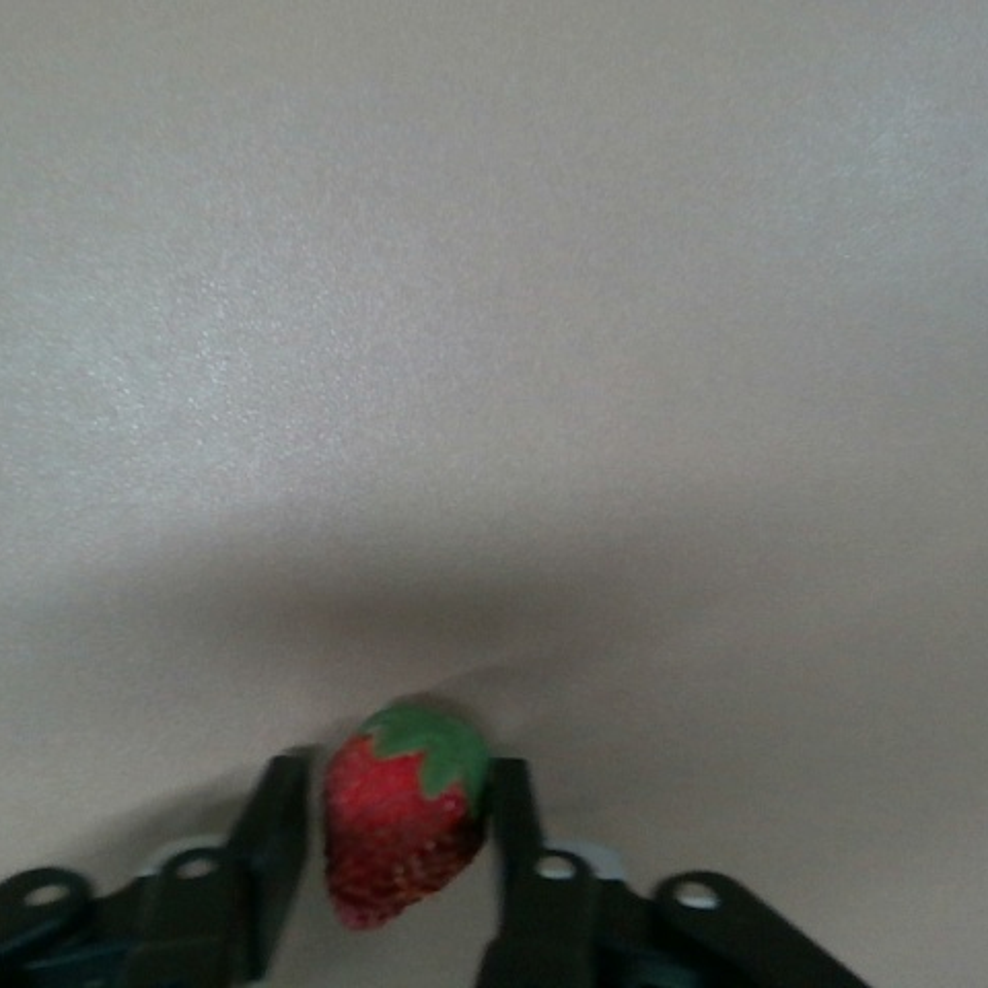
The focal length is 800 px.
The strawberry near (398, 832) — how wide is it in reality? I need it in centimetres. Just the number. 2.8
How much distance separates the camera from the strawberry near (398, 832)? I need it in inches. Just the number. 5.3
